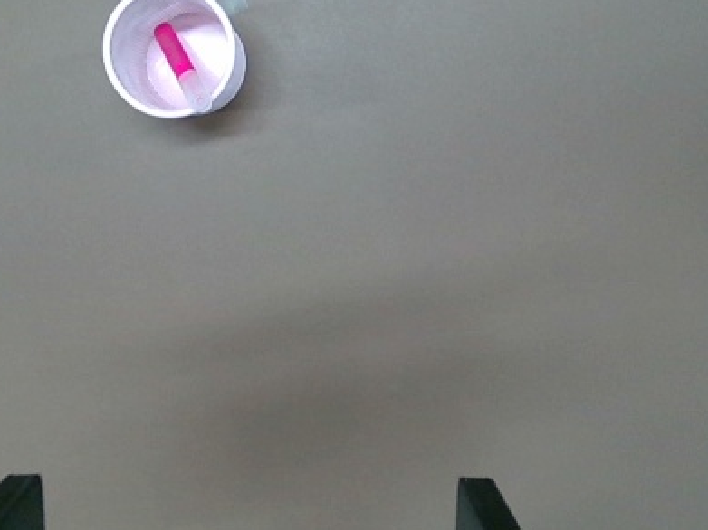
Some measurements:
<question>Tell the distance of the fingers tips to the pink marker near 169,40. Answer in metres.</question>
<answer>0.420 m</answer>
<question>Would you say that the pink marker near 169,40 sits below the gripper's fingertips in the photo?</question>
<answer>no</answer>
